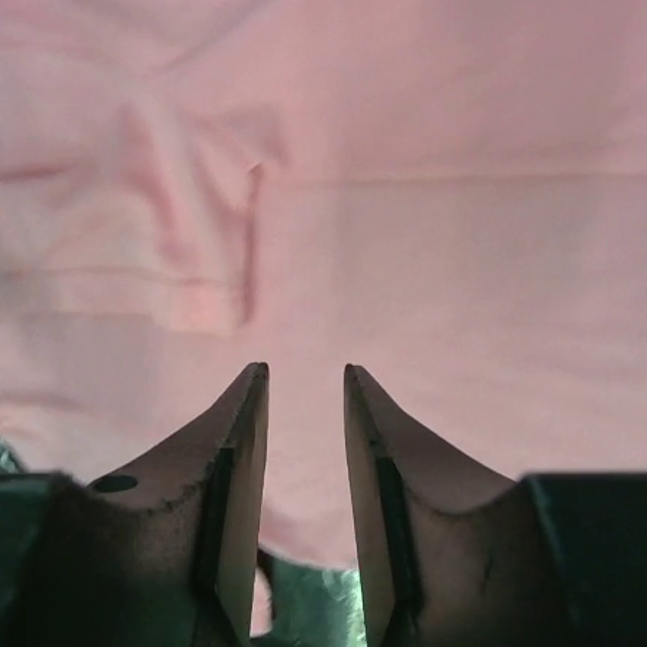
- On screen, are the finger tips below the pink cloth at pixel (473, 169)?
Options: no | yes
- yes
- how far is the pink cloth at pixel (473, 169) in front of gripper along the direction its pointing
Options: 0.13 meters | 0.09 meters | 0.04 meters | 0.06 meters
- 0.09 meters
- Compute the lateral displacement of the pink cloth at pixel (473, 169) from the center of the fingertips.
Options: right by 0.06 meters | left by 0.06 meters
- right by 0.06 meters
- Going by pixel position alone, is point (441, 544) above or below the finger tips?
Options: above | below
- below
